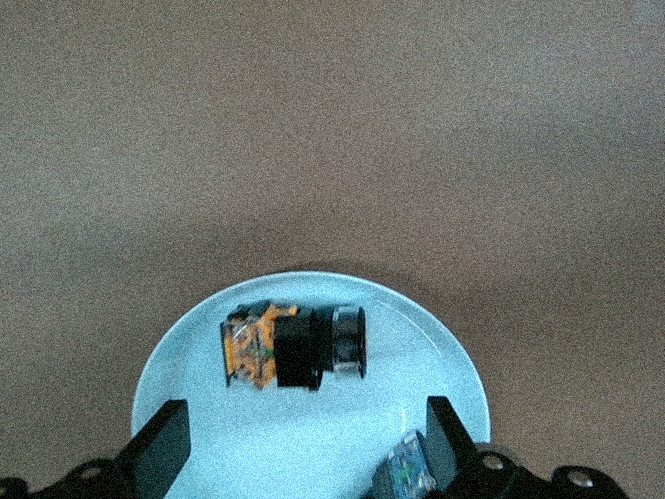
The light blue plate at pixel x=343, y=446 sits 8.2 centimetres from the gripper's fingertips.
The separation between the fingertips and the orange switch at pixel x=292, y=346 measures 3.0 centimetres.
